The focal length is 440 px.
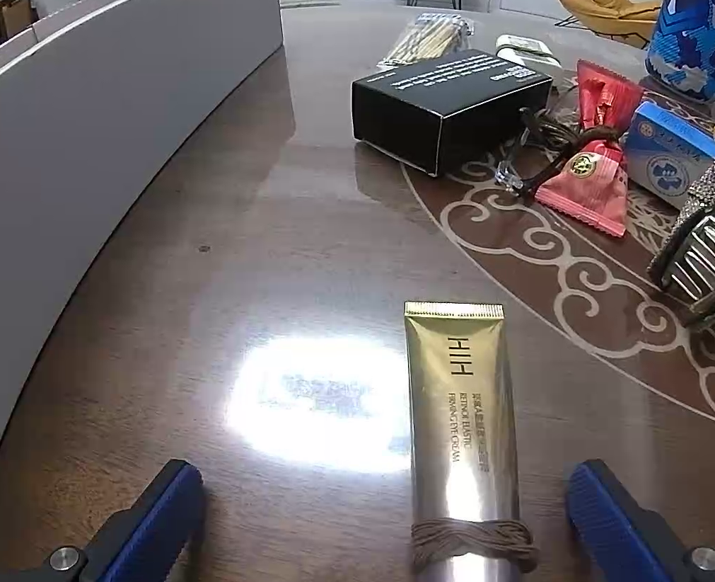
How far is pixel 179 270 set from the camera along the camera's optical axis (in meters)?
0.166

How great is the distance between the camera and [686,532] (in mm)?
86

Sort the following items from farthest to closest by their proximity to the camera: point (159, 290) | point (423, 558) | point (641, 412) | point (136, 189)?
1. point (136, 189)
2. point (159, 290)
3. point (641, 412)
4. point (423, 558)

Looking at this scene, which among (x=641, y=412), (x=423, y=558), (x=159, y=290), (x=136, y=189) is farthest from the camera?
(x=136, y=189)

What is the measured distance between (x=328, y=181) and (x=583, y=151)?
0.119m

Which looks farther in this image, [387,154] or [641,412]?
[387,154]

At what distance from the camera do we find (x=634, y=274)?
6.02 inches

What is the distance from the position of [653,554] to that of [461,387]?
0.068 metres

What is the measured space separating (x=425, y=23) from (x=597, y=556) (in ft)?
1.264

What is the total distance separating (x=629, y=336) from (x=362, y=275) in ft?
0.329

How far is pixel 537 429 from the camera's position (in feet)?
0.377

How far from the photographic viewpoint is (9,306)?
0.125 metres

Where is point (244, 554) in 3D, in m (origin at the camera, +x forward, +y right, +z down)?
(0.096, -0.031, 0.068)

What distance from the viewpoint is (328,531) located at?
10.0cm

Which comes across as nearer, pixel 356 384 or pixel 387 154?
pixel 356 384

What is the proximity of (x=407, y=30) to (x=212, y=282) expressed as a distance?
28.9 cm

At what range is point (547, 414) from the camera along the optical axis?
118mm

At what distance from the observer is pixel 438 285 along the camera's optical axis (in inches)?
6.01

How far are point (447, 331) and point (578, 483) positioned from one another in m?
0.059

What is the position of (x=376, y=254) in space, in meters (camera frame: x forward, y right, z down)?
(0.164, 0.007, -0.014)

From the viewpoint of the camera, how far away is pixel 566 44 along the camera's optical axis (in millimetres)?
373

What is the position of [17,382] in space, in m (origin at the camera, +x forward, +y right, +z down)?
(0.129, -0.134, 0.031)

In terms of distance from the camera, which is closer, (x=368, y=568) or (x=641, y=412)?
(x=368, y=568)
